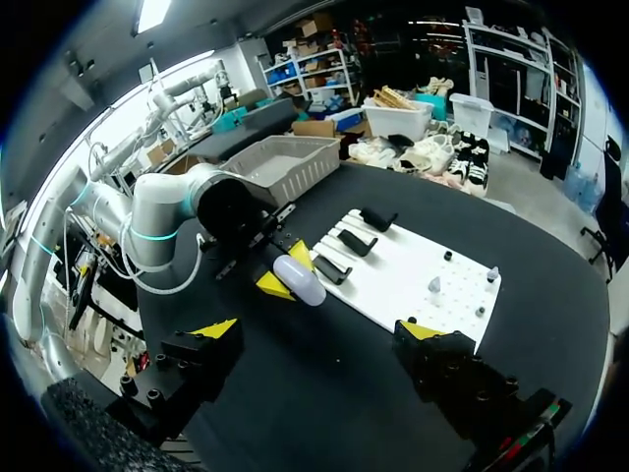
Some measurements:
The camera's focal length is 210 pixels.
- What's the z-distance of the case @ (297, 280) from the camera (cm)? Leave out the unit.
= 17.0
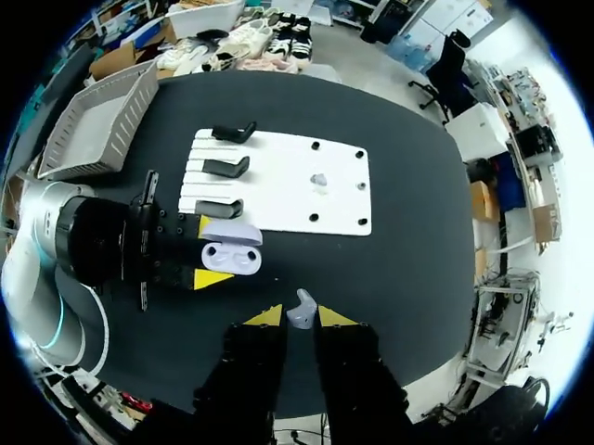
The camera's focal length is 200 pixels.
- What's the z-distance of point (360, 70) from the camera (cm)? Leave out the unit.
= 139.7
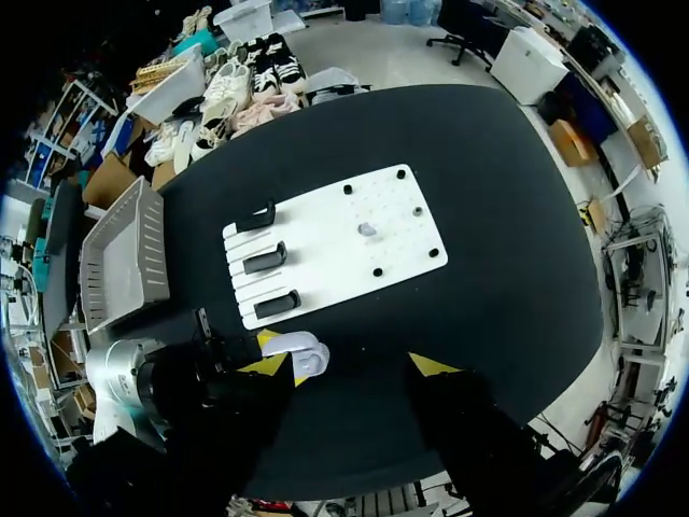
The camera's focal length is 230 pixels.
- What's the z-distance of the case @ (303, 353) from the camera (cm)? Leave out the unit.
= 17.3
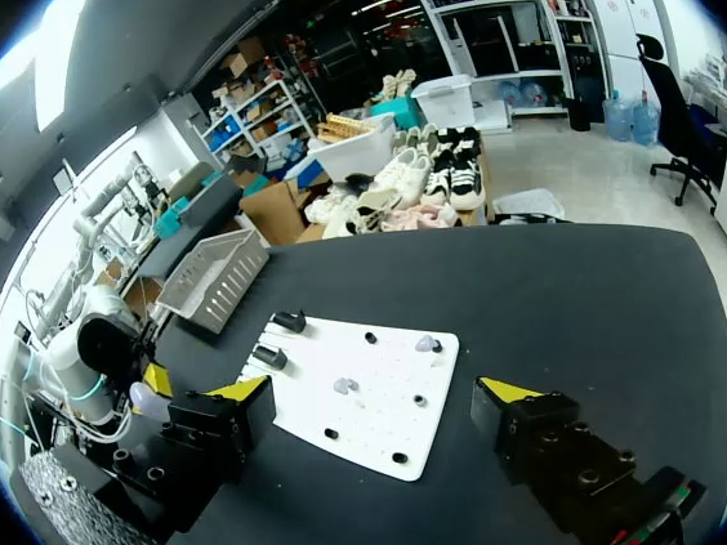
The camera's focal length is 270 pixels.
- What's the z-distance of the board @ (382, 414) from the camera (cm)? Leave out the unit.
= 24.6
